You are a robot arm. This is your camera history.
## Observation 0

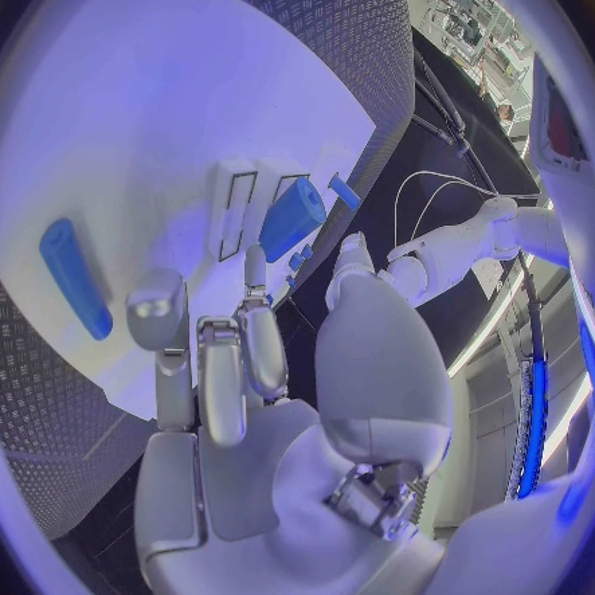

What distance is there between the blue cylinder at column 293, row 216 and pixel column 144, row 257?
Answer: 91 millimeters.
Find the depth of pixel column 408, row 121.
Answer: 384 millimeters.
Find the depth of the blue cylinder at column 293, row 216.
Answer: 113 millimeters.
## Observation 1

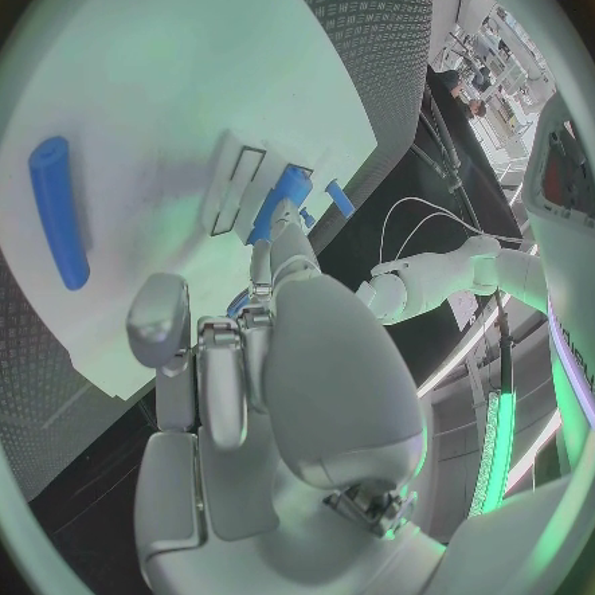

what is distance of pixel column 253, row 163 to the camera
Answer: 88 millimeters.
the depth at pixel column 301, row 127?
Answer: 108 millimeters.
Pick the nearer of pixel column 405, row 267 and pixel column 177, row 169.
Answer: Pixel column 177, row 169.
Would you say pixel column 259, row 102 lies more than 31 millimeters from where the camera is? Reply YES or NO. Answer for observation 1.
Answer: YES.
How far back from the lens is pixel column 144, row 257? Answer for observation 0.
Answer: 74 millimeters.
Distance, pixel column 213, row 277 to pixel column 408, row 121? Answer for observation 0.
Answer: 625 millimeters.
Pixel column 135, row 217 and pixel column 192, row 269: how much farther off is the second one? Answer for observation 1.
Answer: 73 millimeters.
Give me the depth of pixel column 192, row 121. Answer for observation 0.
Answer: 55 millimeters.
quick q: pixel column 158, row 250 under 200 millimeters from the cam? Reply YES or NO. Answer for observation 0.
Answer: YES.
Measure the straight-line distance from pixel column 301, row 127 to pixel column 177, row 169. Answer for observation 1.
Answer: 88 millimeters.
